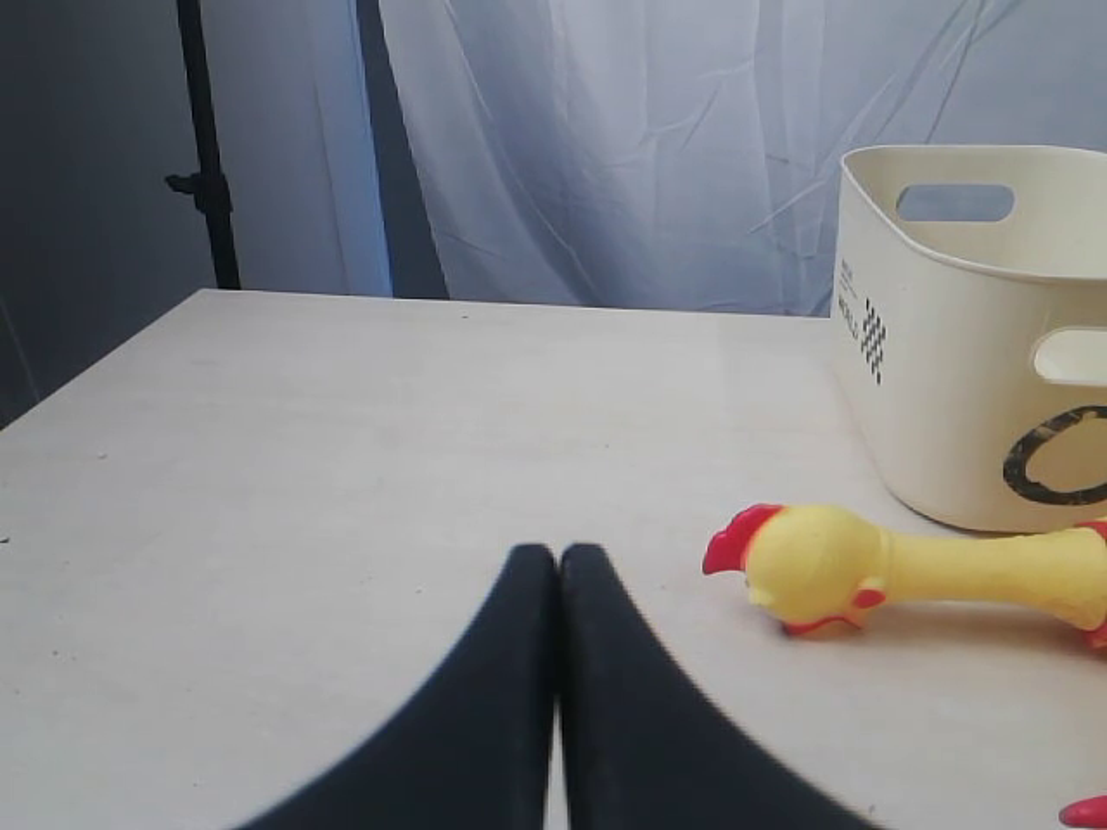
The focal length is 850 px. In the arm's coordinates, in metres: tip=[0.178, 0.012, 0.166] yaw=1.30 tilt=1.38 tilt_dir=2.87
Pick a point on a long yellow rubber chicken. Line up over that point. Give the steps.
Long yellow rubber chicken: at (820, 566)
Where the gripper would land: below the image
Error right in the image ≈ 0.111 m
Error up in the image ≈ 0.173 m
Image right, in the arm's axes = (cos(yaw), sin(yaw)) = (cos(1.30), sin(1.30)) = (0.267, 0.964)
Image up, in the arm's axes = (-sin(yaw), cos(yaw)) = (-0.964, 0.267)
Move = error right × image right + error up × image up = 0.111 × (0.267, 0.964) + 0.173 × (-0.964, 0.267) = (-0.137, 0.153) m
Goal = tip + move = (0.178, 0.012) + (-0.137, 0.153) = (0.041, 0.165) m
Length of the move = √((-0.137)² + 0.153²) = 0.205 m
Already lined up (within 0.02 m)? 0.205 ≥ 0.02, so no
